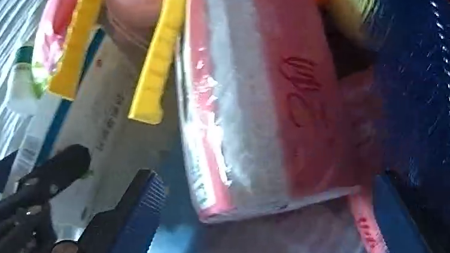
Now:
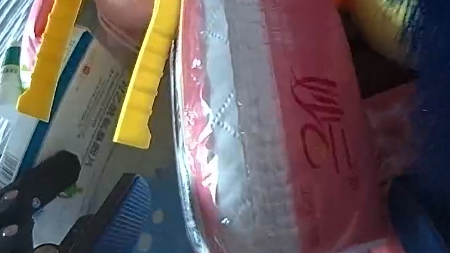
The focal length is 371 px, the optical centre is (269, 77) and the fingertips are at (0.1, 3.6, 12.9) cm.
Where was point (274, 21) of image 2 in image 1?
[264, 14]
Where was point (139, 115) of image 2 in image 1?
[152, 94]
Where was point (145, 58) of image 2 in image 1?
[158, 47]
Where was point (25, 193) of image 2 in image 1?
[44, 180]
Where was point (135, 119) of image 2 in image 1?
[149, 98]
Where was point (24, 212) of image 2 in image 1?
[43, 196]
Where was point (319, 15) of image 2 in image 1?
[301, 8]
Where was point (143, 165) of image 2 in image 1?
[150, 151]
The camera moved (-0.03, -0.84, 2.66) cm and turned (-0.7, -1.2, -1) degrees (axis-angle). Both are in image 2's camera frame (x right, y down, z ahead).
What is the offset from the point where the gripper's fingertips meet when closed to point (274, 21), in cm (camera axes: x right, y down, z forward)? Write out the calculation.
Same point in image 1: (264, 14)
Lens distortion: small
With the camera's turn undone = (264, 14) rotated by (0.7, 1.2, 1) degrees = (273, 9)
Shift in y = 9 - 21 = -12 px
Pixels from centre = 9 - 77 = -68 px
Depth = (focal length · move down - pixels from centre · move ahead) / shift = (371 · (-0.84) - (-68) · 2.66) / (-12) = (-311.64 - (-180.88)) / (-12) = -130.76 / (-12) = 10.9 cm
Right of the camera = (x - centre x) · depth / focal length = (274 - 269) · 10.9 / 371 = 0.1 cm
Down from the camera = (y - centre y) · depth / focal length = (21 - 77) · 10.9 / 371 = -1.6 cm
From the fingertips = (right, down, depth) - fingertips = (0.1, -1.6, 10.9) - (0.1, 3.6, 12.9) = (0.0, -5.2, -2.0) cm
Between the fingers? no
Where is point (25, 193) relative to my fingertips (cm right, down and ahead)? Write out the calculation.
Same point in image 1: (44, 180)
Lens distortion: too large to triangulate
Depth by eye ≈ 12.1 cm
Right of the camera ≈ -9.9 cm
Down from the camera ≈ 4.7 cm
From the fingertips = (right, down, depth) - fingertips = (-9.9, 4.7, 12.1) - (0.1, 3.6, 12.9) = (-10.0, 1.1, -0.8) cm
Between the fingers? no
